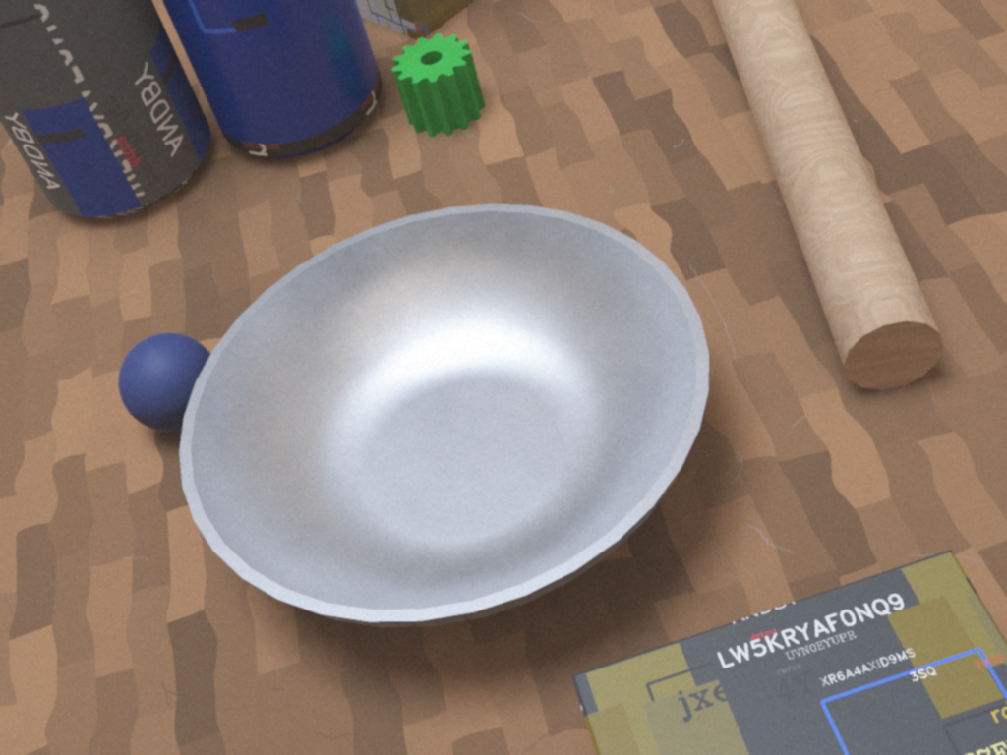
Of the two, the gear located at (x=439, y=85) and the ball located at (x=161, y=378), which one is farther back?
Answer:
The gear.
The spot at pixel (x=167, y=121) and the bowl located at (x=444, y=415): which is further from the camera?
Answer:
The spot at pixel (x=167, y=121).
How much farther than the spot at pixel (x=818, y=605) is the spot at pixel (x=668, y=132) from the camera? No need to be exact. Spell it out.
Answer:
One hundred fifty-nine millimetres.
